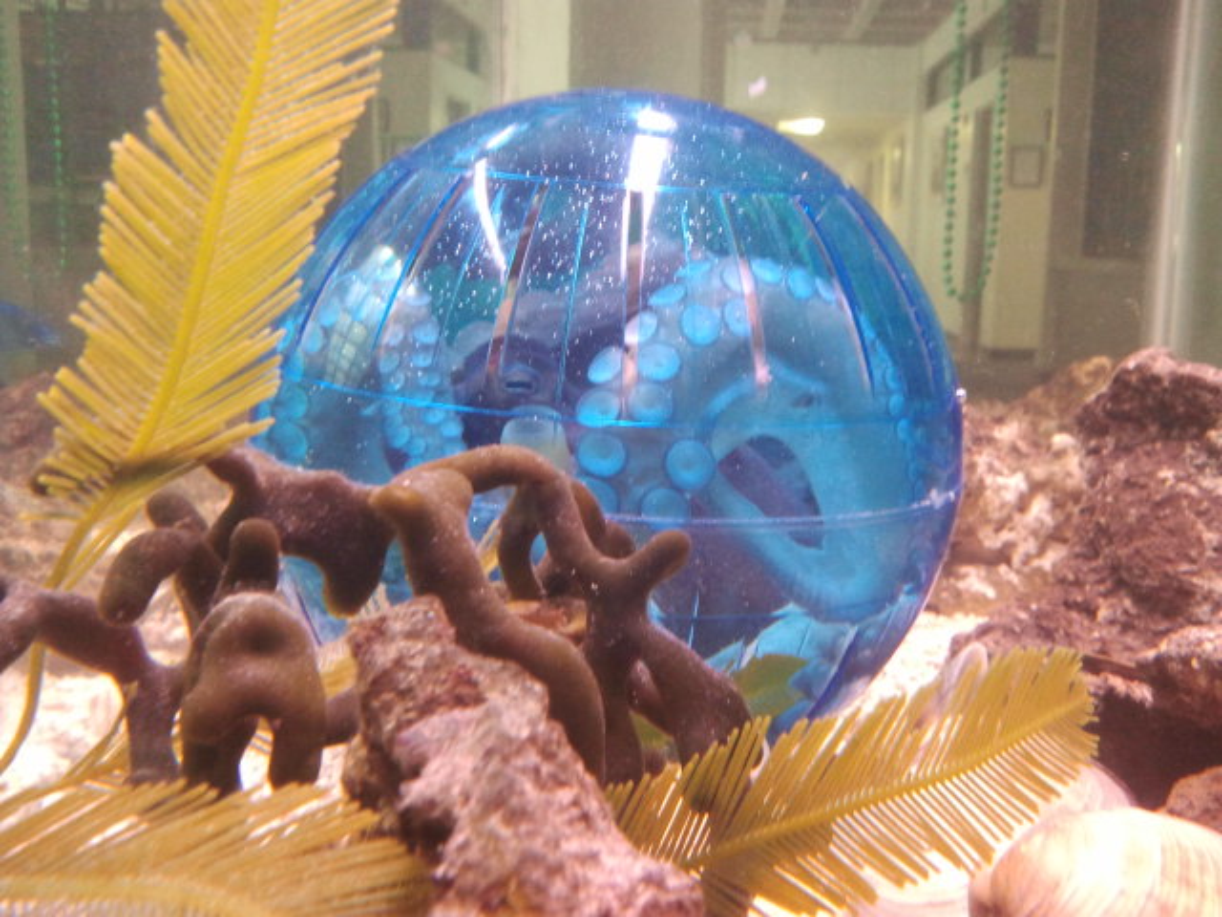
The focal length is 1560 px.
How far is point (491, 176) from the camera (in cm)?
64.9
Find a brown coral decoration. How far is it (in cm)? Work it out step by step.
Pixel: (566, 568)
Edge pixels: (421, 465), (715, 740)
Apparent span = sqrt((715 - 421)**2 + (740 - 465)**2) = 403 px
Physical span ~ 13.0 cm
Depth = focal length * physical span / apparent span = 1560 * 13.0 / 403 = 50.3 cm
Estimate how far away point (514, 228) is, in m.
0.64
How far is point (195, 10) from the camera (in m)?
0.44
